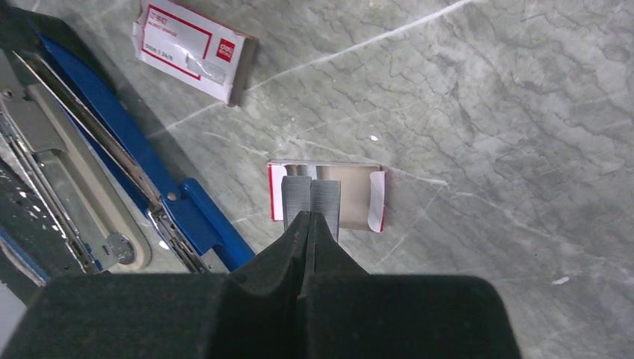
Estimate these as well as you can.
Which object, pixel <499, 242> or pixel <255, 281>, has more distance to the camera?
My answer is pixel <499, 242>.
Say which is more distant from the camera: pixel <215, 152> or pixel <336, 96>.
It's pixel <215, 152>.
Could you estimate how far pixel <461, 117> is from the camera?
Close to 0.165m.
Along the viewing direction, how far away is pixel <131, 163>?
About 0.206m from the camera.
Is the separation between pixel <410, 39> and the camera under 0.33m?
Yes.
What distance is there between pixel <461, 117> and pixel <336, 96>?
Just about 0.067m.
